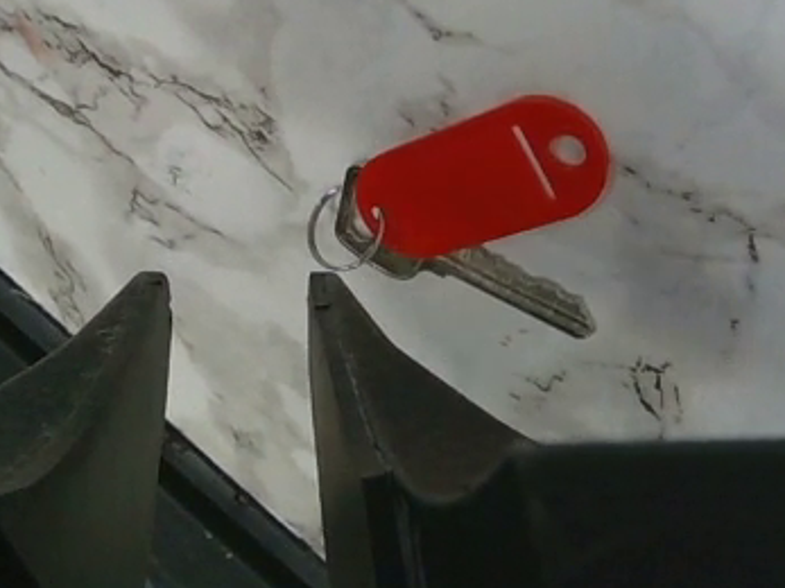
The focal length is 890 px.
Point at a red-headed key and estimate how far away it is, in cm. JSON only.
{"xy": [516, 168], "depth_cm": 15.0}
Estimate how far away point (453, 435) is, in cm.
7.9
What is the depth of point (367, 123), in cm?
16.8
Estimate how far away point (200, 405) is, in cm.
24.6
